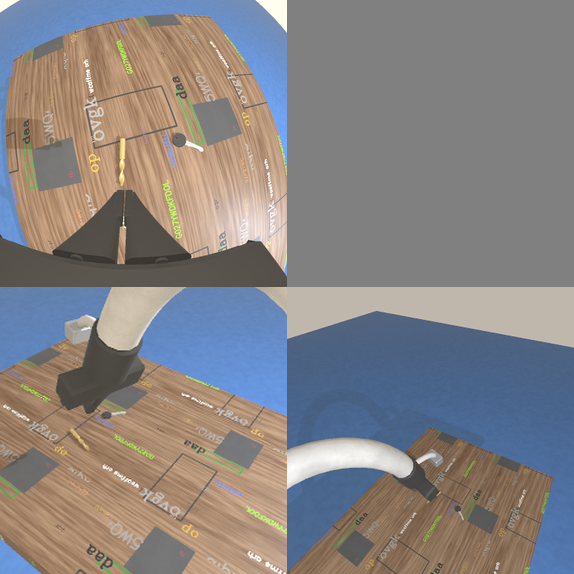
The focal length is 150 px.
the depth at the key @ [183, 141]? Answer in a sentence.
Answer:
The estimated depth of the key @ [183, 141] from the camera is 22.3cm.
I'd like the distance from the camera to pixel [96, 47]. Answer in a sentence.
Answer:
Measured from the camera, pixel [96, 47] is 25.3cm away.
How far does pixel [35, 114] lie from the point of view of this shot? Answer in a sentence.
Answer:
Pixel [35, 114] has a depth from the camera of 22.0cm.
